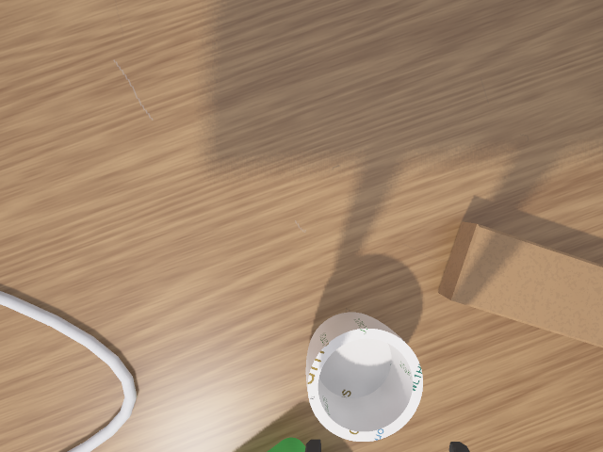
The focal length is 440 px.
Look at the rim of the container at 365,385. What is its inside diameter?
1.1 inches
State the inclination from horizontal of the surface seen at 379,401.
85°
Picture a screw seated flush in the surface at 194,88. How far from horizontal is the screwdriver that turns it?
90°
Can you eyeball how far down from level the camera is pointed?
84°
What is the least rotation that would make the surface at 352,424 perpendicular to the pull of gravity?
89°
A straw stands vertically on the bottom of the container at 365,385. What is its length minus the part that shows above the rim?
0.8 inches
